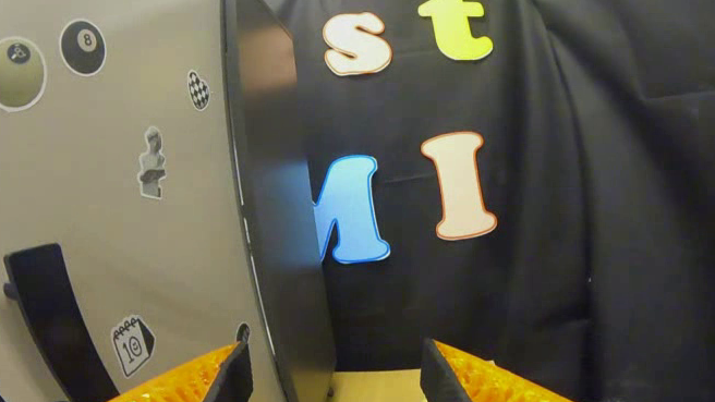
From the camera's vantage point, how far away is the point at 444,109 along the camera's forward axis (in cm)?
87.4

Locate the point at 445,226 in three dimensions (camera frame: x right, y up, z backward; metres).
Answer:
(0.226, -0.072, -0.872)

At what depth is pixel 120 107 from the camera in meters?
0.198

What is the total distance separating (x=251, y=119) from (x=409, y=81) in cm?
60.5

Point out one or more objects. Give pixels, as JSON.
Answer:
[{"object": "pale grey cabinet door", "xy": [93, 163]}]

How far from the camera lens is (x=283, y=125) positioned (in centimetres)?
53.8

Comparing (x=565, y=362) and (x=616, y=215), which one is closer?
(x=616, y=215)

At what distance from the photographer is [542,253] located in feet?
2.700

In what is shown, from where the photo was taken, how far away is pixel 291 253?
511mm

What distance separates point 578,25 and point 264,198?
90.7cm

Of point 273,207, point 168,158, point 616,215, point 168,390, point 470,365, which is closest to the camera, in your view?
point 168,390

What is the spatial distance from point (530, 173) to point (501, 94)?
258mm

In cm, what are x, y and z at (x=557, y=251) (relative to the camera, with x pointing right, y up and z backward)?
(52.3, -14.5, -79.3)

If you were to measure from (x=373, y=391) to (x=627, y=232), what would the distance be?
0.729 metres

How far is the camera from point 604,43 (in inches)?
23.71

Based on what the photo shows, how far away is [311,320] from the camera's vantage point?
1.869 feet

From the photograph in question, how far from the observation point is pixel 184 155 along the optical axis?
279 mm

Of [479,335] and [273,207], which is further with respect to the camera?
[479,335]
